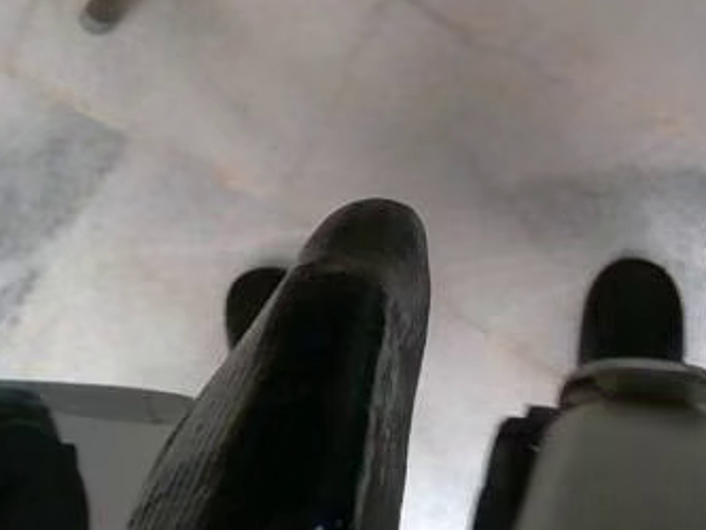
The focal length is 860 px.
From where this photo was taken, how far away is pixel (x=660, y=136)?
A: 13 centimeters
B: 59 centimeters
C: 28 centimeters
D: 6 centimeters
B
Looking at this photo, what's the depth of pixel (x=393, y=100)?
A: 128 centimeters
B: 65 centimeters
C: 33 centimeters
B
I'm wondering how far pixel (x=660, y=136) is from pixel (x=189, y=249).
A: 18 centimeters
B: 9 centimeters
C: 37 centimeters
C
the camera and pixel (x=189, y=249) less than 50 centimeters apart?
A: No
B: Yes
A
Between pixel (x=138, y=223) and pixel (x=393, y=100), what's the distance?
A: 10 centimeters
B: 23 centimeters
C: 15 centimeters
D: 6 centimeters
B
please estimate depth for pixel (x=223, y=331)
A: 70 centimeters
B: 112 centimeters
A
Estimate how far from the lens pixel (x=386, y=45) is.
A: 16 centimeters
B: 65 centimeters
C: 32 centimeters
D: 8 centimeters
B
